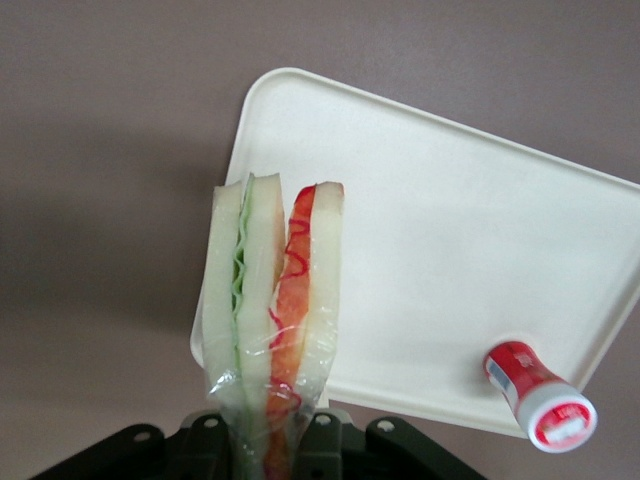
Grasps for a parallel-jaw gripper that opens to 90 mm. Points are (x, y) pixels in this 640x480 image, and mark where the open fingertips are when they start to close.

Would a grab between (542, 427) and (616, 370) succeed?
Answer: No

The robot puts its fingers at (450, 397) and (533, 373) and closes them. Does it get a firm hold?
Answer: No

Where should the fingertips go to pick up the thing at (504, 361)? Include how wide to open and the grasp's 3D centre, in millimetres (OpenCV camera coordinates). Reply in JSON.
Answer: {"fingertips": [[501, 414], [582, 391]], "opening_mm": 69, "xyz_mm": [182, 131, 320]}

